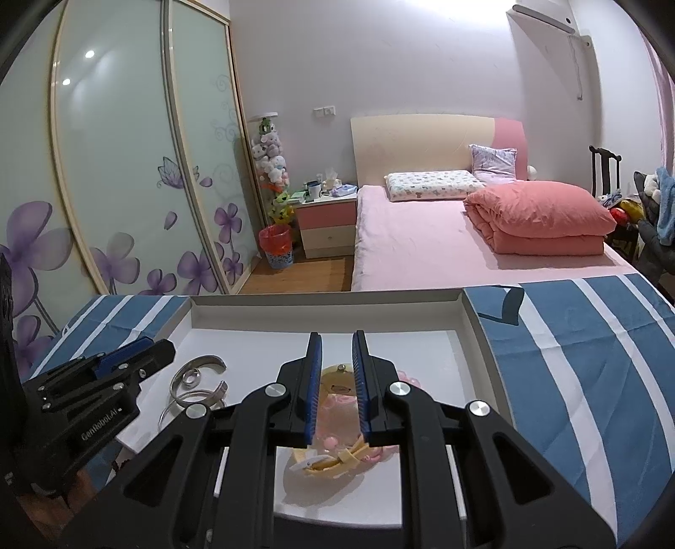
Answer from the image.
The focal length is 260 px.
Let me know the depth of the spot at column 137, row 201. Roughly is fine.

Approx. 0.93 m.

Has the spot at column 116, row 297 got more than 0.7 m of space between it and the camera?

No.

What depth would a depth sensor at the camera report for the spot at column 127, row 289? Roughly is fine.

Approx. 0.86 m.

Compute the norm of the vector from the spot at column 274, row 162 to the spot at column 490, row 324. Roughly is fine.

Approx. 1.94 m.

